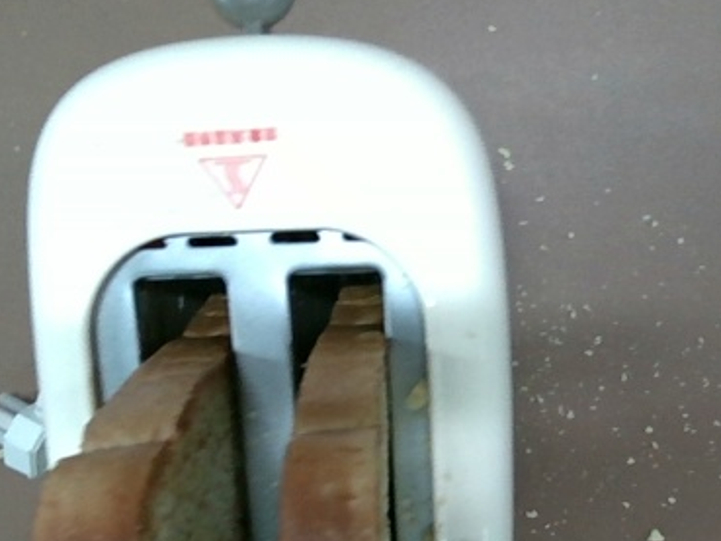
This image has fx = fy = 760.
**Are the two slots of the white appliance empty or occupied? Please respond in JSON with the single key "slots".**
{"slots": "occupied"}

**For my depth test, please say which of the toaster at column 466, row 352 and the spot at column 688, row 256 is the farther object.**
The spot at column 688, row 256 is further.

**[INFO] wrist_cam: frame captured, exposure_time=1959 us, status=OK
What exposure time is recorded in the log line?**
The recorded exposure time is 1959 us.

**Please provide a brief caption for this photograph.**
Bread in a white toaster

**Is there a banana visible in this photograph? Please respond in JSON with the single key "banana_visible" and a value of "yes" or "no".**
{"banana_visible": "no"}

